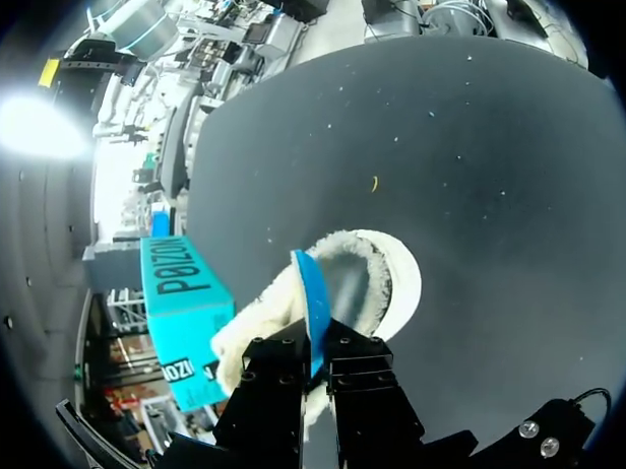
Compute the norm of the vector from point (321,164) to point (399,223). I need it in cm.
9.4
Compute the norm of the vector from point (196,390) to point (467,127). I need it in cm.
55.5
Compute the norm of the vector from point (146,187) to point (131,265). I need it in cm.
274.8
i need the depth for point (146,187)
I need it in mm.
2979
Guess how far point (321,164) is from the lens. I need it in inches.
7.7
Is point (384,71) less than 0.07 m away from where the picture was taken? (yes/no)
No
